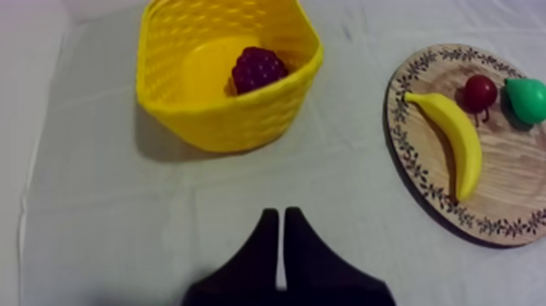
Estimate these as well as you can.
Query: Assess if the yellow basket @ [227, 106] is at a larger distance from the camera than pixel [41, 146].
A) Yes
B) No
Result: B)
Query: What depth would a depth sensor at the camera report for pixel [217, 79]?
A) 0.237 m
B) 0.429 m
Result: B)
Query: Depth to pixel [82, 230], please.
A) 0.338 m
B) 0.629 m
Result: A)
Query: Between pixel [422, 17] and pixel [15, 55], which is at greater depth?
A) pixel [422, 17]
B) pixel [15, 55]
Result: A)
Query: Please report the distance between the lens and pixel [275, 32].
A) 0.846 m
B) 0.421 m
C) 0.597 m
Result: B)
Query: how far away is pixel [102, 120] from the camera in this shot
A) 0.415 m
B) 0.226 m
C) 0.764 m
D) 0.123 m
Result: A)
